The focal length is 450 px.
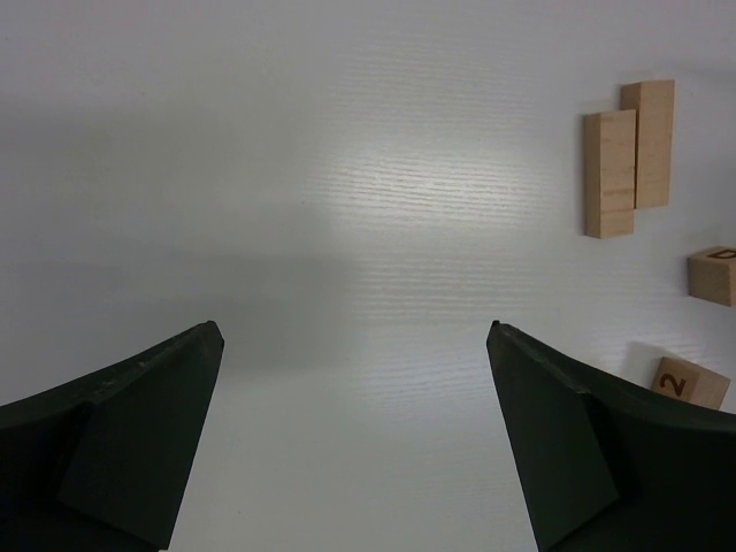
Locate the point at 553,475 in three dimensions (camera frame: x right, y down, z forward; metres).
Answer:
(0.040, 0.044, 0.098)

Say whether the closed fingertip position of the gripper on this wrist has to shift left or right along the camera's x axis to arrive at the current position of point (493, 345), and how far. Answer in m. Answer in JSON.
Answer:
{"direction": "right", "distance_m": 0.046}

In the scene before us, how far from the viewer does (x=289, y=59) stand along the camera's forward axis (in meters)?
0.229

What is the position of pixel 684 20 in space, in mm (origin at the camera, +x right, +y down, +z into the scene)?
(191, -157, 274)

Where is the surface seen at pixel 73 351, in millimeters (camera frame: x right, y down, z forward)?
(-157, 39, 235)

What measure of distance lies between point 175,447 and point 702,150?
34.8 centimetres

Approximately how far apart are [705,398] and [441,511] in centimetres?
19.4

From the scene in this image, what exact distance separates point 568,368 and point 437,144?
18.3cm

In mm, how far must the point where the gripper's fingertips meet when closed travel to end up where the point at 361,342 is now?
122

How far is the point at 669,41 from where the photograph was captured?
274 millimetres

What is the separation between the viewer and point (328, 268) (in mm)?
256

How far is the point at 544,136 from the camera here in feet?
0.882

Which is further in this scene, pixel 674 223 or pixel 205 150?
pixel 674 223

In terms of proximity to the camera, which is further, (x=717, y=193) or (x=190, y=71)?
(x=717, y=193)

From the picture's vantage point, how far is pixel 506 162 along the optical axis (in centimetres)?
26.7

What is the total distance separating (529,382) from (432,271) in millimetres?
161

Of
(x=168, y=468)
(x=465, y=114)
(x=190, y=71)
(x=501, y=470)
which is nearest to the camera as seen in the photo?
(x=168, y=468)

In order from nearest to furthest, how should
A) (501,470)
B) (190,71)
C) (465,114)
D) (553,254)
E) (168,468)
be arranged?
(168,468) < (190,71) < (465,114) < (553,254) < (501,470)

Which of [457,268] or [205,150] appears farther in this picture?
[457,268]

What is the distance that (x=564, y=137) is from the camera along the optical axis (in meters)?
0.272

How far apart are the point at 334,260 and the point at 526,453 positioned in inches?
6.41

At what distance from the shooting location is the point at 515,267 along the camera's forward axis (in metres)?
0.282

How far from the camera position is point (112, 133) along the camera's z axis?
21.9 centimetres

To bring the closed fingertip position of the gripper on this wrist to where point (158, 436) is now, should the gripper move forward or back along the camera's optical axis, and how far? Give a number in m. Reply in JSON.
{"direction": "back", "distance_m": 0.041}

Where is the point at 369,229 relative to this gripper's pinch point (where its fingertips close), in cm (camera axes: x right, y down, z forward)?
(0.5, -4.5, 10.8)

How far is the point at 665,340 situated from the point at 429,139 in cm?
22.8

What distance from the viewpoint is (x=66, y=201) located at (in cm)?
22.0
